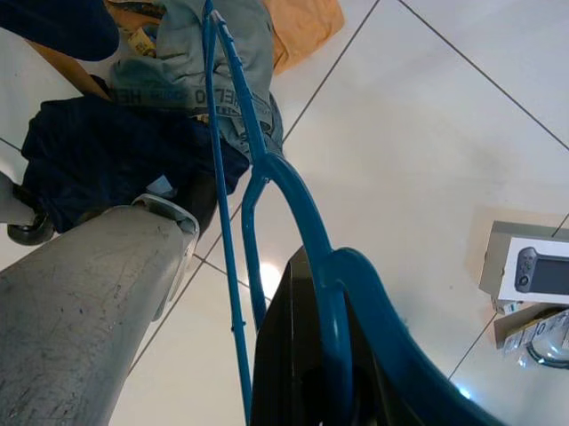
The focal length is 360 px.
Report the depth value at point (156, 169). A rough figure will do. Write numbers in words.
fifty-five centimetres
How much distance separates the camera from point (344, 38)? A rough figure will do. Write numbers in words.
sixty-one centimetres
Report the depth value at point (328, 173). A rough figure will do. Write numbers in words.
sixty-six centimetres
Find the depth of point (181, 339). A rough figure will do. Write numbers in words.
sixty-seven centimetres
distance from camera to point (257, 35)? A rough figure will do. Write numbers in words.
fifty centimetres
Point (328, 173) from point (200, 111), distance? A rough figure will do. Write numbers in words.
twenty-five centimetres
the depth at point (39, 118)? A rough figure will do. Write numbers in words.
fifty-one centimetres
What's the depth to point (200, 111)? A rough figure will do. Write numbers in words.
fifty-six centimetres
